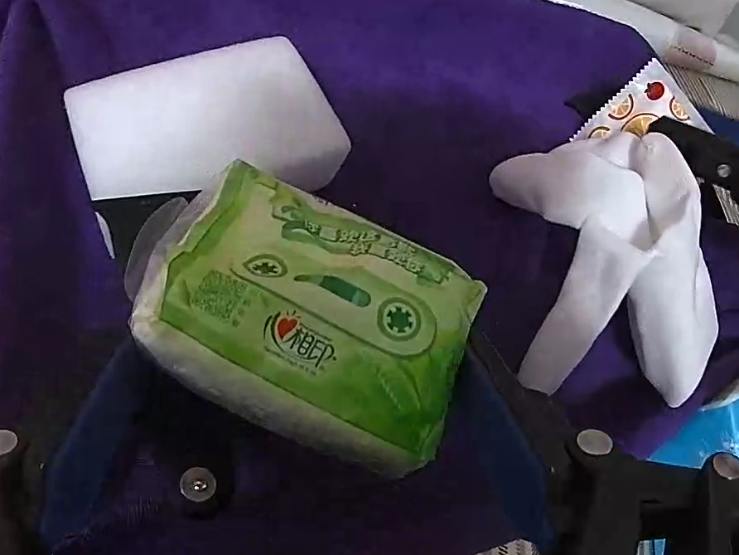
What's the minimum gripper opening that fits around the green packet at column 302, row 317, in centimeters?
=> Around 7.2 centimeters
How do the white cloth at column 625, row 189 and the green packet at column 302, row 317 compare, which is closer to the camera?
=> The green packet
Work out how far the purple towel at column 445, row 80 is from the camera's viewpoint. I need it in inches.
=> Around 8.8 inches
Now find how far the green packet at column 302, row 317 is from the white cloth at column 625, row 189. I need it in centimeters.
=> Around 12.1 centimeters
